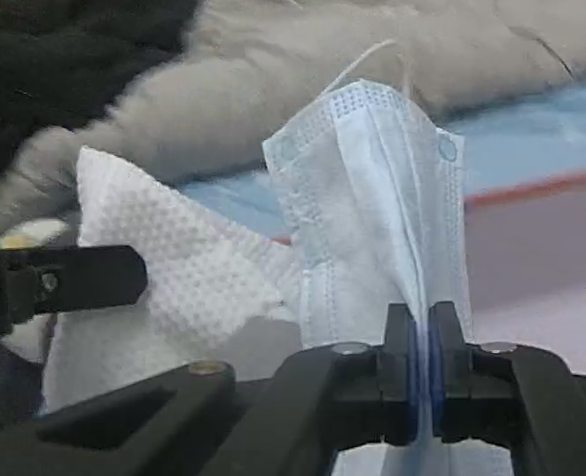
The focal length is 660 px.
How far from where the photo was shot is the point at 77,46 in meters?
0.805

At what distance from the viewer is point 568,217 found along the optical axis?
1.488 ft

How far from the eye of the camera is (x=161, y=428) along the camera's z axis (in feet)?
0.255

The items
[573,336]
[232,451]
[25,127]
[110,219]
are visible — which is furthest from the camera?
[25,127]

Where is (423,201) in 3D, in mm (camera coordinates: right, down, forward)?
(33, -9, 163)

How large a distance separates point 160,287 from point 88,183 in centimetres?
4.5

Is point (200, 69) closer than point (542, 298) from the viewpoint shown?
No

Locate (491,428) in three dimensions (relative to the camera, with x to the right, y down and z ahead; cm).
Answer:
(2.9, 3.0, 9.4)

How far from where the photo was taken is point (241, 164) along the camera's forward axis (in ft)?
2.383

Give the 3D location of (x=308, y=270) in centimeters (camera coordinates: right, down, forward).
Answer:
(0.4, 0.9, 18.8)

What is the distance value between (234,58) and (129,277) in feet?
1.920

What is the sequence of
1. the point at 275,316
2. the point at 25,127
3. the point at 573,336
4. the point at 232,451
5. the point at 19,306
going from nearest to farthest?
the point at 232,451 → the point at 19,306 → the point at 275,316 → the point at 573,336 → the point at 25,127

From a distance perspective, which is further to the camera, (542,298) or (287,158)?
(542,298)

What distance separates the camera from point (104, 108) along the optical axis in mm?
749

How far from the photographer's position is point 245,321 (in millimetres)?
199

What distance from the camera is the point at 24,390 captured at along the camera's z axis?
52.9 cm

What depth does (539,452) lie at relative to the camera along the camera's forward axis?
0.218ft

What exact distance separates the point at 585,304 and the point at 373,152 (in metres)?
0.386

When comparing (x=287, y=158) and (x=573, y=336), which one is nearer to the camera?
(x=287, y=158)

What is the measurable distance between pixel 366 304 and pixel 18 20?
108.5 cm

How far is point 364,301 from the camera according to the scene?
170mm

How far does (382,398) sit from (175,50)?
85.6cm

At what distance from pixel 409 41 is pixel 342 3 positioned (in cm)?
16.7
